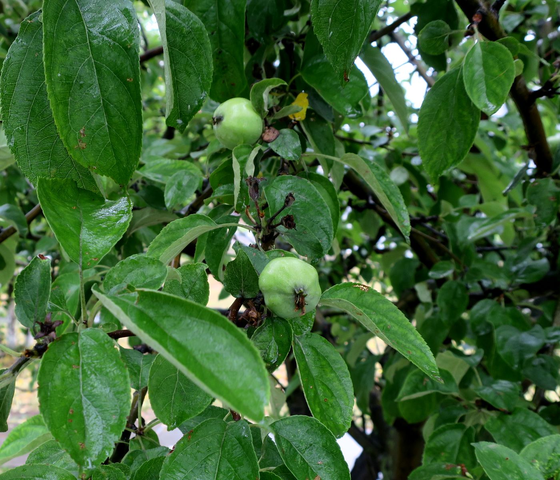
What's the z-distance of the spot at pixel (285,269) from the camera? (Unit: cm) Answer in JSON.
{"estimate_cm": 38.7}
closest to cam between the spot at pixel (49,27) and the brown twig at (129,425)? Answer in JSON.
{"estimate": "spot at pixel (49,27)"}
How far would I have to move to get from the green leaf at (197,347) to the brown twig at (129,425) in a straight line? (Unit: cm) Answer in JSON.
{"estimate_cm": 19.0}
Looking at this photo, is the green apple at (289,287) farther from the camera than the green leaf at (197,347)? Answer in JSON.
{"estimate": true}
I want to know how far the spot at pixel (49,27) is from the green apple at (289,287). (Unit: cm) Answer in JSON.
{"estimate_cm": 17.5}
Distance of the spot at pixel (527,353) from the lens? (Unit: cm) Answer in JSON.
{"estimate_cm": 66.5}
